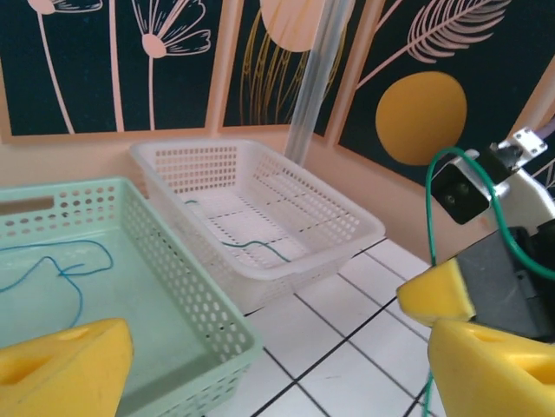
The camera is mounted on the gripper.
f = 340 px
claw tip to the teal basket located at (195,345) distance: 12.4 in
